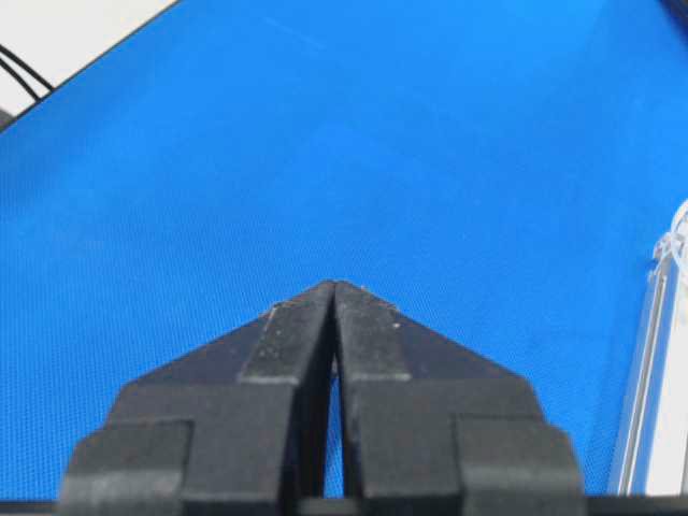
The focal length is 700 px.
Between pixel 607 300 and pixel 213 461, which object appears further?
pixel 607 300

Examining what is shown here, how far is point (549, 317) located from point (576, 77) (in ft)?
0.623

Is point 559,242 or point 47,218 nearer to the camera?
point 47,218

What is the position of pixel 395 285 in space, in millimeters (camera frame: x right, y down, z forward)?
(23, 7, 286)

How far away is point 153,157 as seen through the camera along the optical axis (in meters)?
0.299

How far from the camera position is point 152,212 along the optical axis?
0.281 meters

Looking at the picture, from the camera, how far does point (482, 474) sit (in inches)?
3.07

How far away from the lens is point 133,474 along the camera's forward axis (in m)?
0.078

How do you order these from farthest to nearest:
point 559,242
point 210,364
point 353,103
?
point 353,103
point 559,242
point 210,364

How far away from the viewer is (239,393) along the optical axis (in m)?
0.090

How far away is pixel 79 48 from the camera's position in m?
0.336

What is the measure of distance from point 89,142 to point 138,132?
0.84 inches

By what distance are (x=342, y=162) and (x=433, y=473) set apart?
0.257 m

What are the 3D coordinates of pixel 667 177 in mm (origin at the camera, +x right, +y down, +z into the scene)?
(175, -48, 373)

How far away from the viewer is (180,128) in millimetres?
314

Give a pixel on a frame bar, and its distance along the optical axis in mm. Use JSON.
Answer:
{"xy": [644, 366], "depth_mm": 276}

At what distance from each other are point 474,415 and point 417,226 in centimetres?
23.0

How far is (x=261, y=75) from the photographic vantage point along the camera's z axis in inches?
13.81
